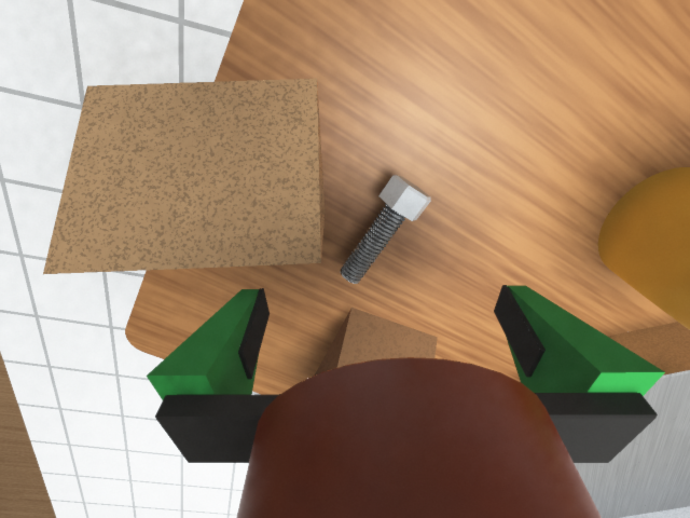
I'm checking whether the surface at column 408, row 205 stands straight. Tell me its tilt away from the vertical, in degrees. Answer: 90 degrees.
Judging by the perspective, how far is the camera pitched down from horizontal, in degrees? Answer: 63 degrees.
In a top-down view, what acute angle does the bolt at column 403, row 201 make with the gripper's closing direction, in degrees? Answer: 57 degrees.
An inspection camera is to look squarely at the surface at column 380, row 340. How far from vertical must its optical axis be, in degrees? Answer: 50 degrees.
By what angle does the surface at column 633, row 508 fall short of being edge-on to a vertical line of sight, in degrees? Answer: 90 degrees.
